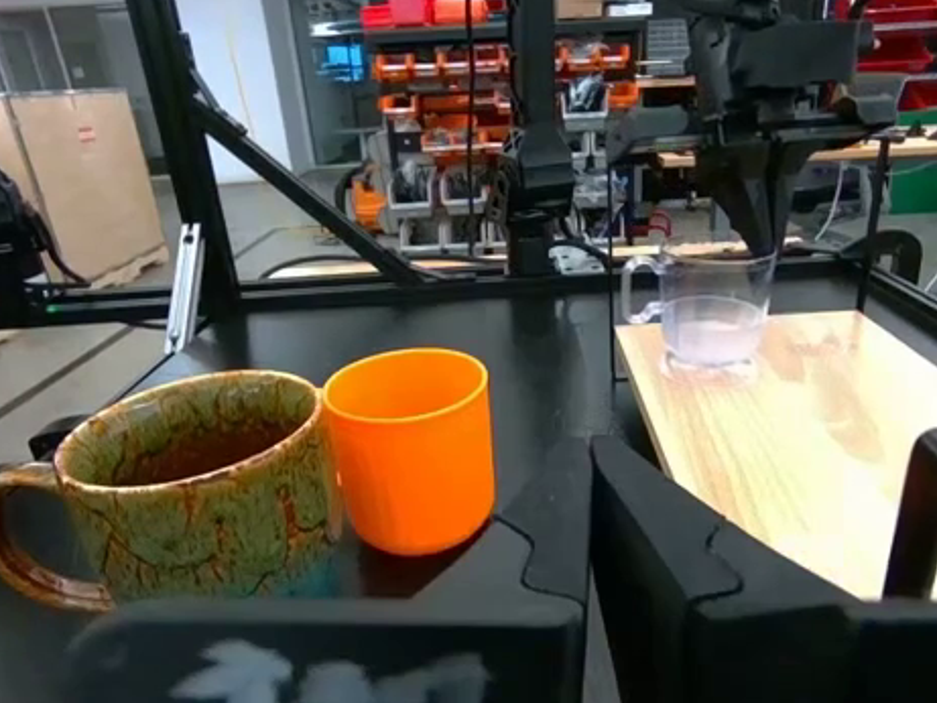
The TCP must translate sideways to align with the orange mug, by 6 centimetres left.
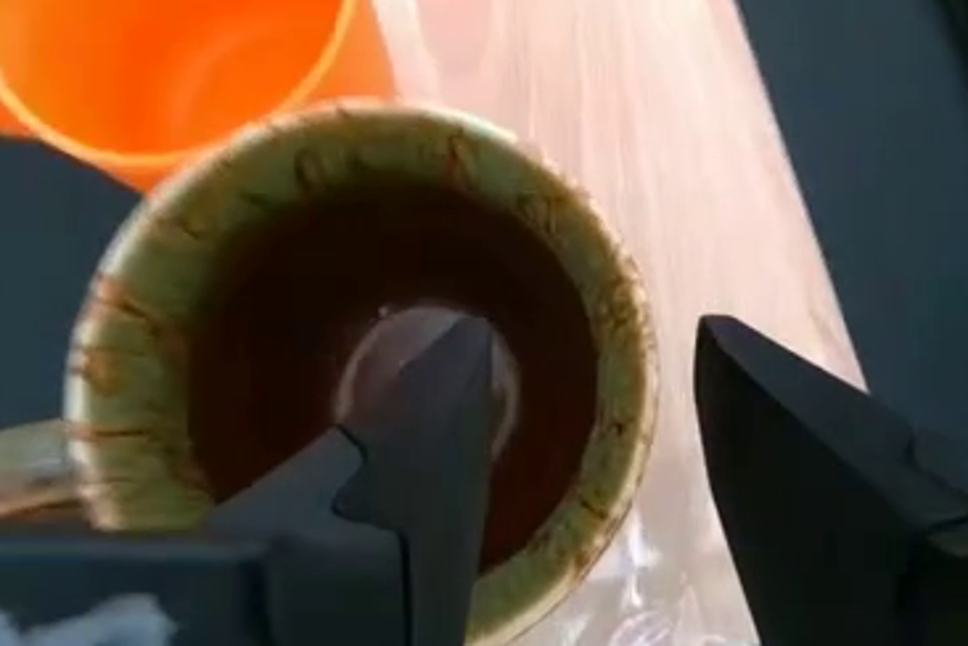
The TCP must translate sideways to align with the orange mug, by 11 centimetres left.
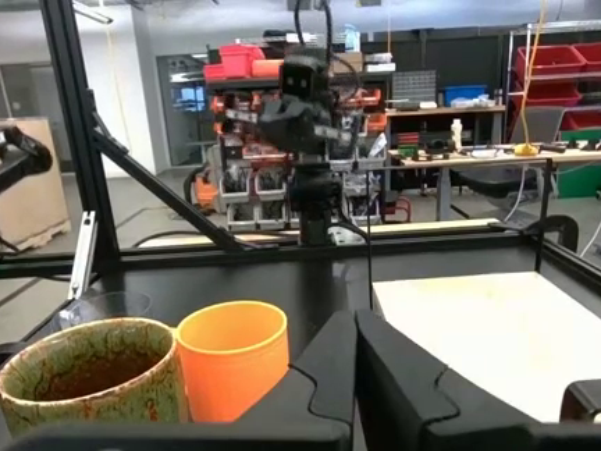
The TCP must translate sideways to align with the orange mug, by 8 centimetres left.
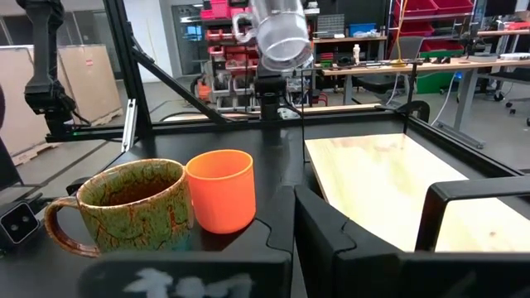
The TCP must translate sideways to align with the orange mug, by 6 centimetres left.
